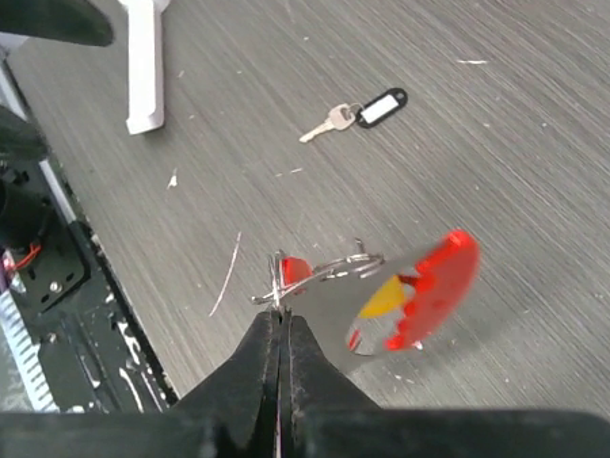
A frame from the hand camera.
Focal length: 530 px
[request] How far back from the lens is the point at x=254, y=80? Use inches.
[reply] 20.7
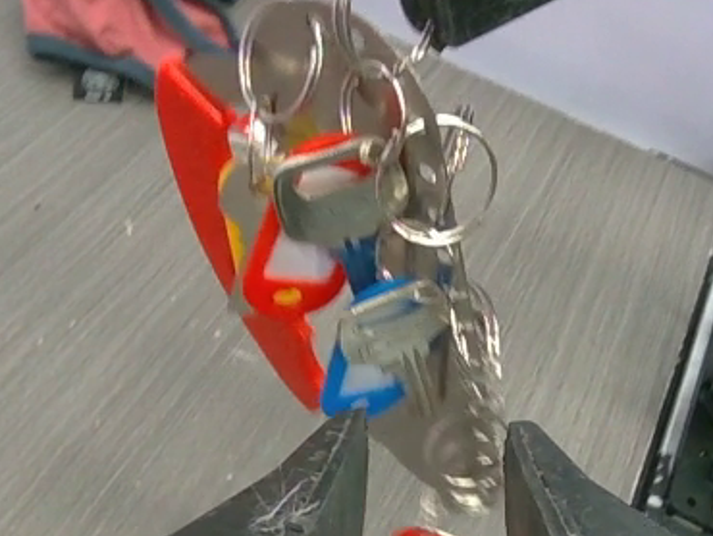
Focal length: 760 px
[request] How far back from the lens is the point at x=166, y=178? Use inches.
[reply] 23.4
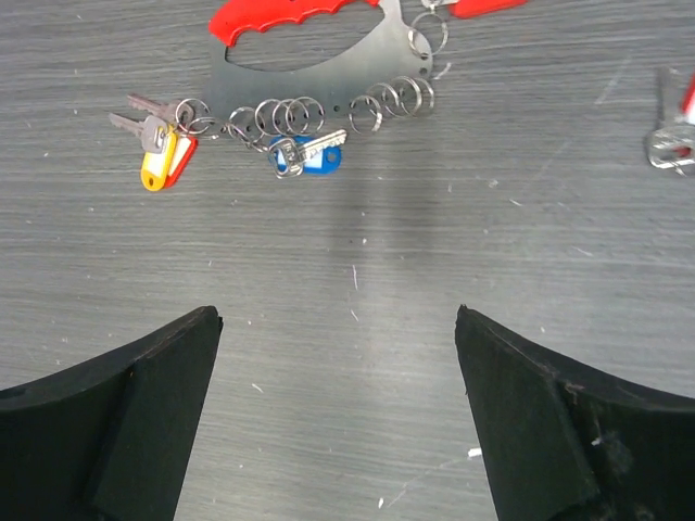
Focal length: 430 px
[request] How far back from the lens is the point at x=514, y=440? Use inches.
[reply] 3.8
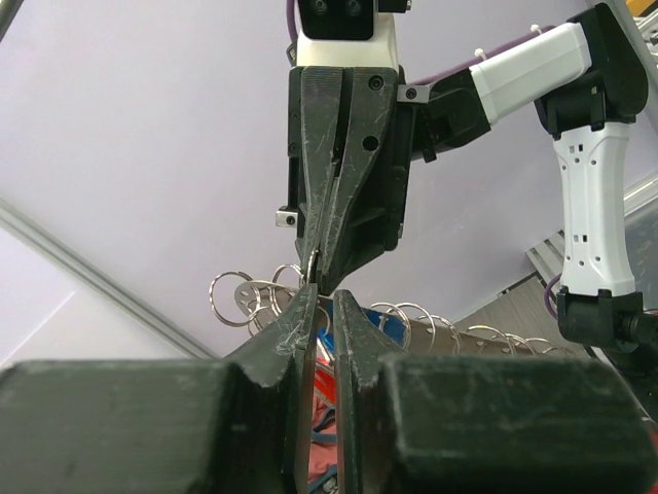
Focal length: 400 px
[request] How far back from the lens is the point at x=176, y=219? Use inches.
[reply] 31.4
